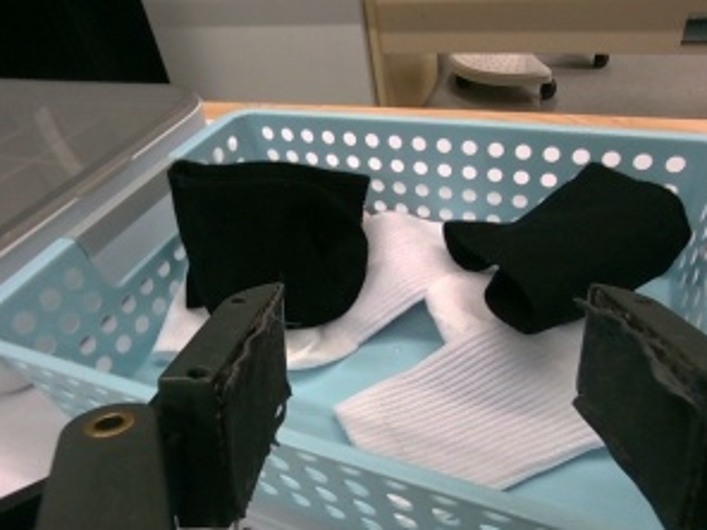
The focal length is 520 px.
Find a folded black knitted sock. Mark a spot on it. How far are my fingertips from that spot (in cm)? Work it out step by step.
Where the fingertips would meet: pixel (428, 326), depth ~ 11.2 cm
Folded black knitted sock: pixel (273, 244), depth ~ 25.0 cm
Forward = object depth - fingertip depth = 25.0 - 11.2 = 13.8 cm
Right of the fingertips ~ -6.4 cm
Down from the fingertips ~ -2.9 cm
Distance = sqrt(forward**2 + right**2 + down**2) = sqrt(13.8**2 + (-6.4)**2 + (-2.9)**2) = 15.5 cm
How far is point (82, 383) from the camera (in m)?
0.186
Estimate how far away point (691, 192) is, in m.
0.257
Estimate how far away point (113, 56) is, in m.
1.481
